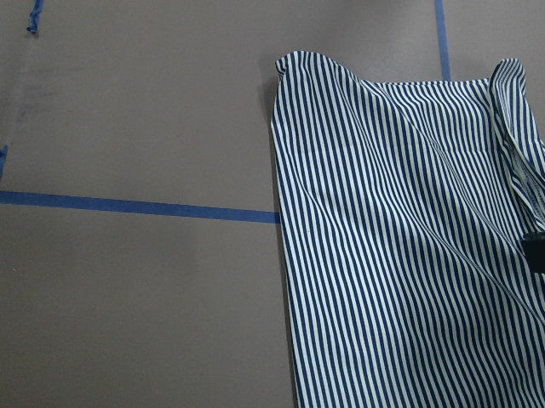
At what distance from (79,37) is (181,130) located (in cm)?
12.5

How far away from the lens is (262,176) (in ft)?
1.133

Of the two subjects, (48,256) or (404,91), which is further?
(404,91)

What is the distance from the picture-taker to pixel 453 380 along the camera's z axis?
0.320 m

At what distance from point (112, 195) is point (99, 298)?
8.1 centimetres

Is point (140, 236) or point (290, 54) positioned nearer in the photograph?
point (140, 236)

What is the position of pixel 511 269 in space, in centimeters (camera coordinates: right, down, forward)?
(21.1, 5.6, 35.0)

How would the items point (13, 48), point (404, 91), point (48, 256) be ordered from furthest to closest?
point (404, 91) → point (13, 48) → point (48, 256)

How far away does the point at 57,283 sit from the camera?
296 millimetres

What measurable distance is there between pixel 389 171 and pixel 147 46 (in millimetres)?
248

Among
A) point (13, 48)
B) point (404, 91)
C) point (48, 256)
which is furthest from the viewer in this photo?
point (404, 91)

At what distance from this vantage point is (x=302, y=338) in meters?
0.314

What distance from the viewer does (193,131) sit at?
346 millimetres

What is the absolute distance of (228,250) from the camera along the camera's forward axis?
32.3 centimetres

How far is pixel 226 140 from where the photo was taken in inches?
13.73

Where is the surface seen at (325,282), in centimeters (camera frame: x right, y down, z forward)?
(4.3, 6.3, 32.7)

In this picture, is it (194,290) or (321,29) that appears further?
(321,29)

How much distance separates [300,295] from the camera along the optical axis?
1.053ft

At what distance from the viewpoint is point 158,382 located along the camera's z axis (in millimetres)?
289

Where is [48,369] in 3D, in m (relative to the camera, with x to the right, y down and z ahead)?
(-0.160, 0.116, 0.280)

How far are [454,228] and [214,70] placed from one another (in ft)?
0.855

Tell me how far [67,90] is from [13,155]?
7.0cm

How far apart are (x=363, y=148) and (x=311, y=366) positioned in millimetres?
193
